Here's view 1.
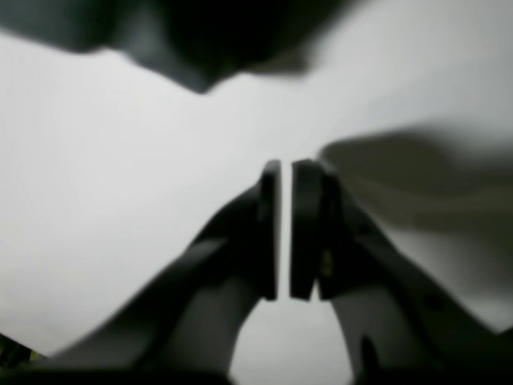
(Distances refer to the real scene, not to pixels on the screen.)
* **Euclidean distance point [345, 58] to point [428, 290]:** 7 centimeters.
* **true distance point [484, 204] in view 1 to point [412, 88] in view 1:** 5 centimeters.
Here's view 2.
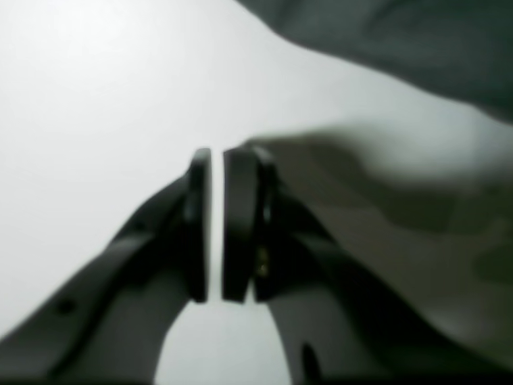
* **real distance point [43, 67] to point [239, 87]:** 6 centimeters.
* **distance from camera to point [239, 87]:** 11 centimeters.
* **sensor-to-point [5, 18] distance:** 11 centimeters.
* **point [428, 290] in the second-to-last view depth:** 6 centimeters.
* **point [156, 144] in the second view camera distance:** 12 centimeters.
